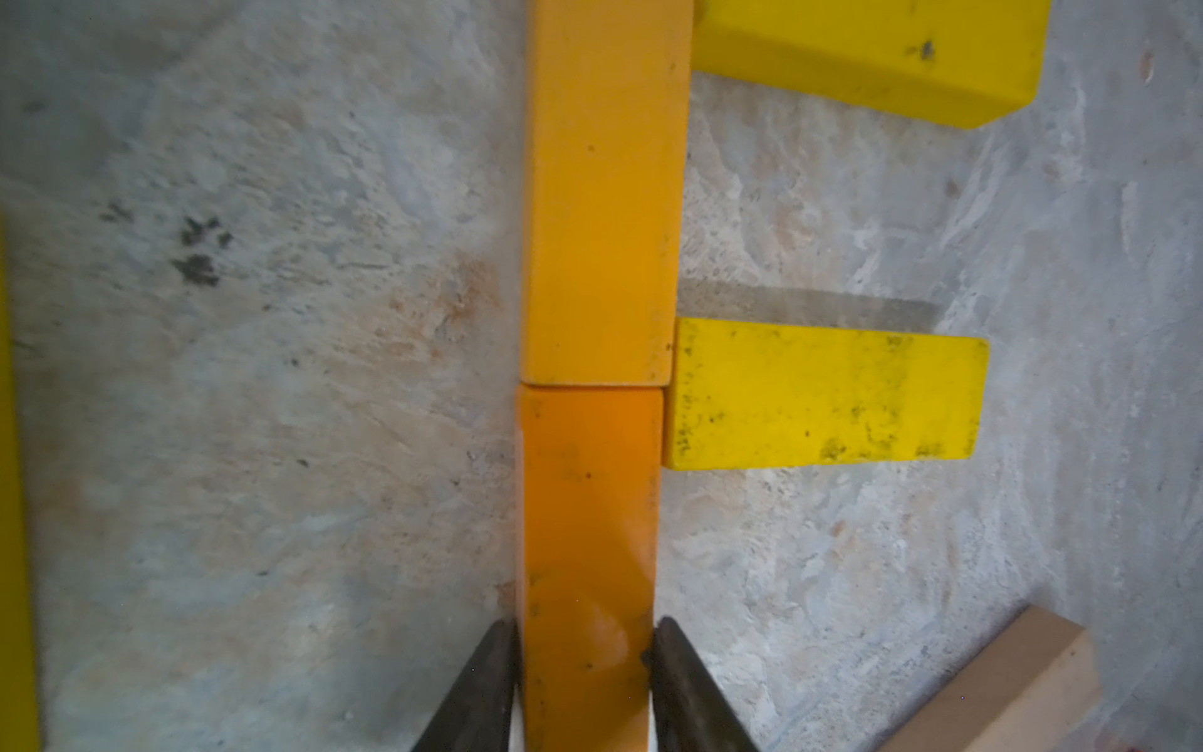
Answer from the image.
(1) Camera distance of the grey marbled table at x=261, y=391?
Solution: ~3.0 inches
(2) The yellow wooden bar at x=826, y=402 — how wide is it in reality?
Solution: ~1.1 inches
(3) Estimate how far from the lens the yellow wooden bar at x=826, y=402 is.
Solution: ~3.7 inches
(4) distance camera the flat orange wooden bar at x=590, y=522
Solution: ~3.1 inches
